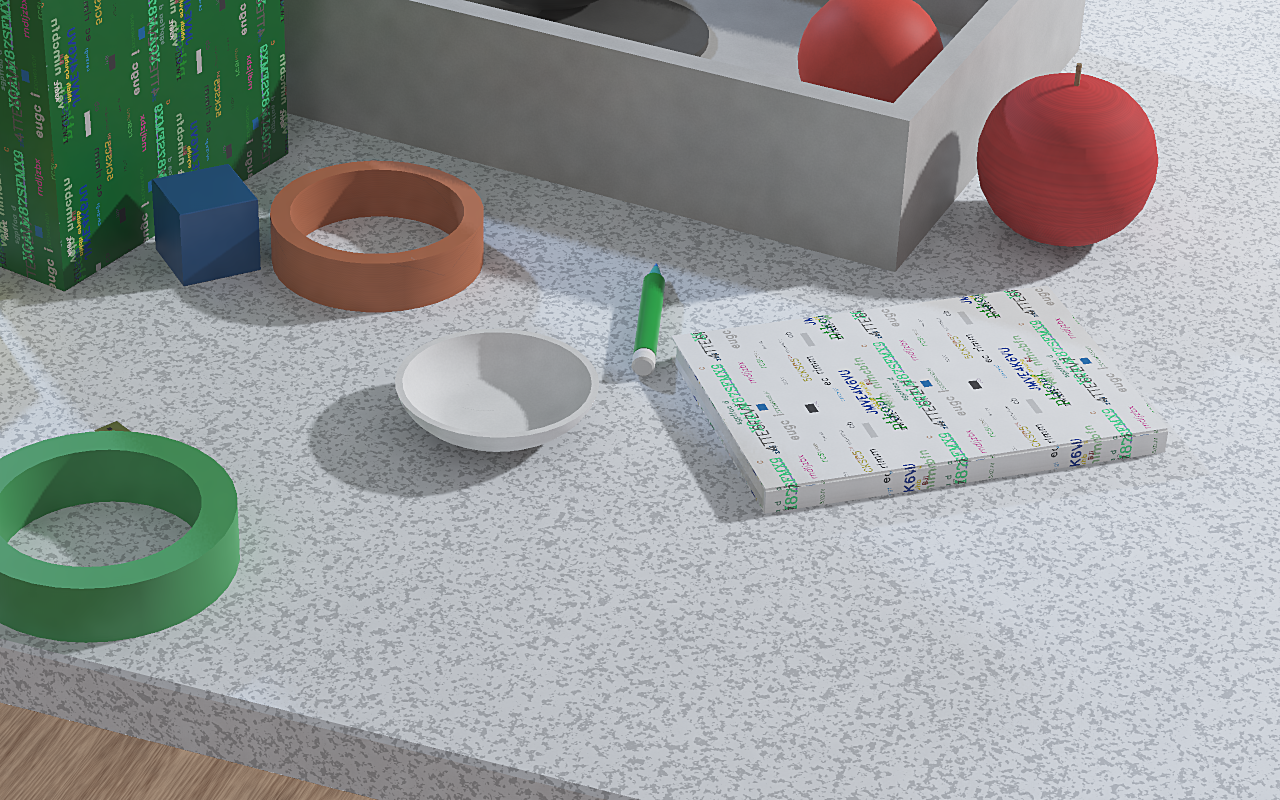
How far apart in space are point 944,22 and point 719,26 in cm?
11.7

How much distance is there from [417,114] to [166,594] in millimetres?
385

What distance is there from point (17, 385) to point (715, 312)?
0.297 metres

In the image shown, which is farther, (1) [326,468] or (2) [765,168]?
(2) [765,168]

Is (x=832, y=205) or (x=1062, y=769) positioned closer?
(x=1062, y=769)

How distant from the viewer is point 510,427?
3.820 feet

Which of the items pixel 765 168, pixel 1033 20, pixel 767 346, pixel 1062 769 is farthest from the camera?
pixel 1033 20

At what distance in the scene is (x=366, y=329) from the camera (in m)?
1.232

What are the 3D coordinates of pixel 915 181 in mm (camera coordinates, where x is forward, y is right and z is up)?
(1281, 121, 96)

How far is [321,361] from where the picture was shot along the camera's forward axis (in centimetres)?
120.9

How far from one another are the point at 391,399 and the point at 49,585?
0.200 meters

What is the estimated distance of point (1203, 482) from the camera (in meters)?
1.156

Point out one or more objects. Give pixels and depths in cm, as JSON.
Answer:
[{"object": "book", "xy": [913, 397], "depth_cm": 118.1}]

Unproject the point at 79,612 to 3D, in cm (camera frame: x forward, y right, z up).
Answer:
(103.6, -20.0, -7.6)

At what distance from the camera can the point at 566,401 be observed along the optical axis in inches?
46.35

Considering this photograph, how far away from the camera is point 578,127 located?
132.7cm

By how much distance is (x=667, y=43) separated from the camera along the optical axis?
146.2 cm

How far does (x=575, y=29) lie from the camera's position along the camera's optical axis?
1314mm
